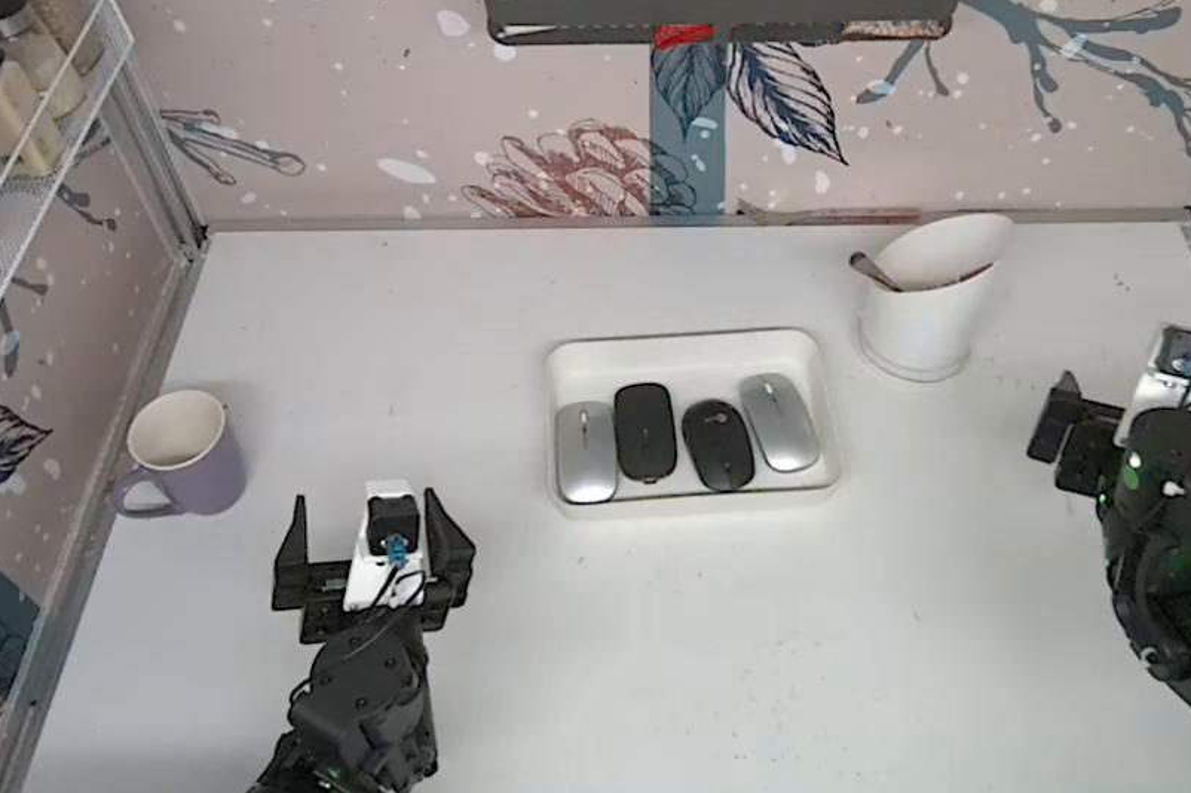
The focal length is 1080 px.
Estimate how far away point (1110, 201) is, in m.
1.262
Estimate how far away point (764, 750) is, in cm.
85.5
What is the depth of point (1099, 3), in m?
1.098
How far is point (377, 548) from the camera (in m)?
0.689
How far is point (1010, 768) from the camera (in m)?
0.850
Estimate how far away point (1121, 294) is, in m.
1.165
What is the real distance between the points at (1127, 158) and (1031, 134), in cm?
11.6
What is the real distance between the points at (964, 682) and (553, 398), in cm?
44.8
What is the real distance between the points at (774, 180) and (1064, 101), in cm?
32.6
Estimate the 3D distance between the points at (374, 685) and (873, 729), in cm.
43.2
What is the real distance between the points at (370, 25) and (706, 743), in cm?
74.6
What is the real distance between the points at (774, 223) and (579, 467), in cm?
40.6
